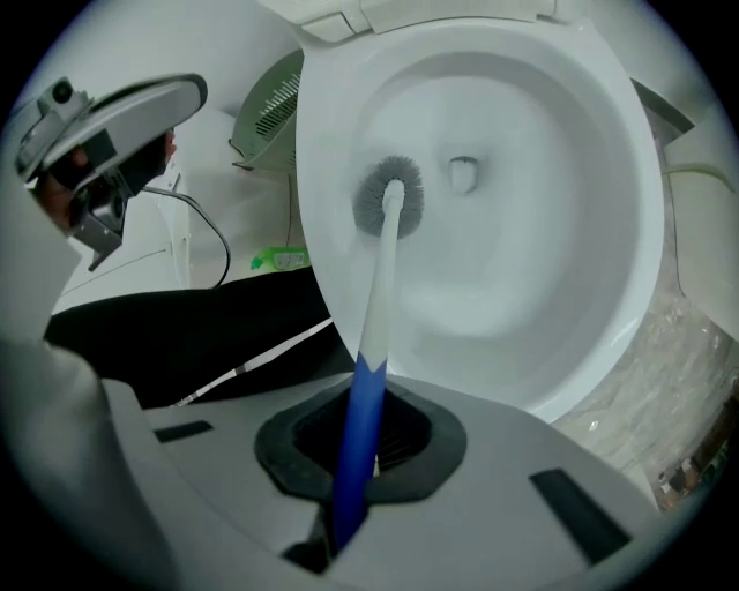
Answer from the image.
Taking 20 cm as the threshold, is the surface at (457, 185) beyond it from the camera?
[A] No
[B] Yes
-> [B]
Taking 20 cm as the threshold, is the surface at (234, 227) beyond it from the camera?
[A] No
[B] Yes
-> [B]
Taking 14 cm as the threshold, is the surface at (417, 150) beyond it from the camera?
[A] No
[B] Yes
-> [B]
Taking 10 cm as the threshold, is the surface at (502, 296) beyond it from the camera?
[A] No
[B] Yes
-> [B]
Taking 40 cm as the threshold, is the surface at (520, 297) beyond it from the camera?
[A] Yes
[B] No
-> [B]
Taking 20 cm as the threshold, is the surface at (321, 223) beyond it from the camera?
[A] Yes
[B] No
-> [B]
